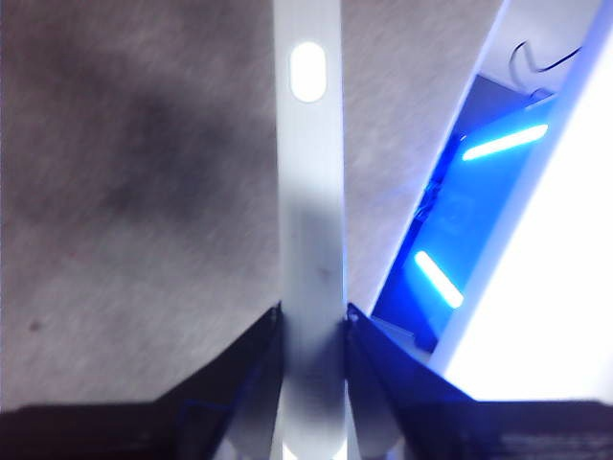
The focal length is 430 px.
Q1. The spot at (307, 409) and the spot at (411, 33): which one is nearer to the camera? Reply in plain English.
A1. For the spot at (307, 409) versus the spot at (411, 33), closer to the camera is the spot at (307, 409).

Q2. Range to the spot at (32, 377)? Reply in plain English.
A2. The z-distance from the camera to the spot at (32, 377) is 8.8 in.

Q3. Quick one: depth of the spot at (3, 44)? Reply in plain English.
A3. The spot at (3, 44) sits 7.9 in from the camera.

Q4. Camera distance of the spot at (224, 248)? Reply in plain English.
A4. The spot at (224, 248) lies at roughly 8.5 in from the camera.

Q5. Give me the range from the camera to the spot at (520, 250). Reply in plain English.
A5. The spot at (520, 250) sits 8.8 in from the camera.

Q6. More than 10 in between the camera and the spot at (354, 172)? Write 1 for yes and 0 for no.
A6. 0

